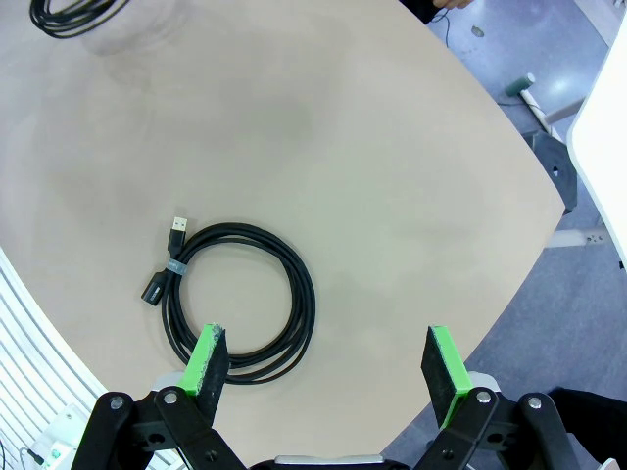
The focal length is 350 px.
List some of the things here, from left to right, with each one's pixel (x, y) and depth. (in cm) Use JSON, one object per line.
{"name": "white power strip", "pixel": [58, 444], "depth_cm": 39.2}
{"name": "coiled black USB cable", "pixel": [287, 350], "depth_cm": 34.7}
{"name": "white table", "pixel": [347, 131], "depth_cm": 38.0}
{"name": "white table", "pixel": [597, 143], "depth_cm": 49.1}

